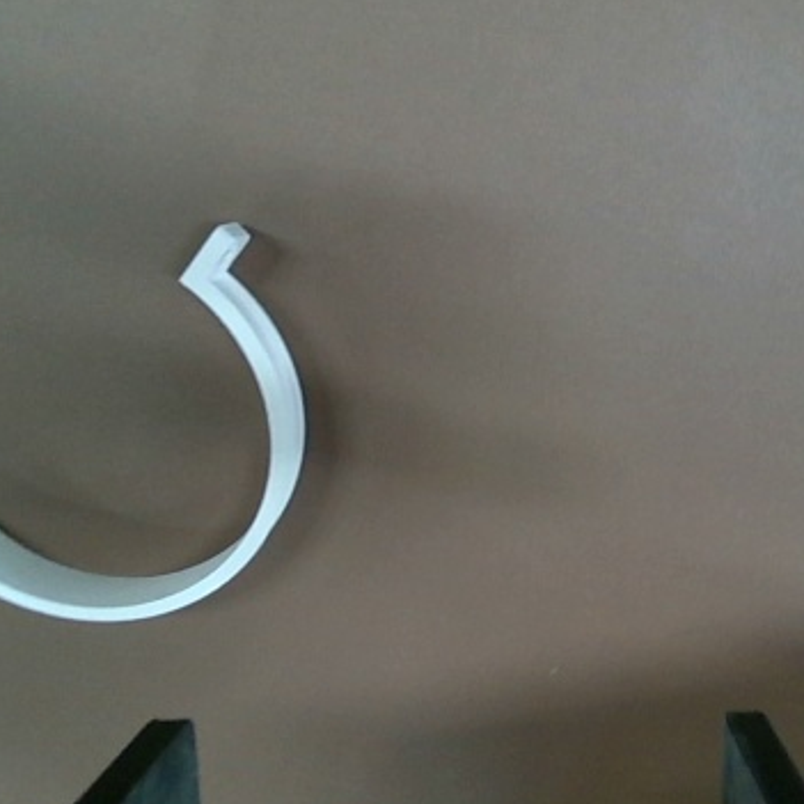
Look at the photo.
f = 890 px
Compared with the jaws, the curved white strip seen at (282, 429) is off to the left.
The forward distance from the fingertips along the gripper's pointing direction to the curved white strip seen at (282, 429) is 18 cm.
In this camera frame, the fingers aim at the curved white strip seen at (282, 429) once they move up.
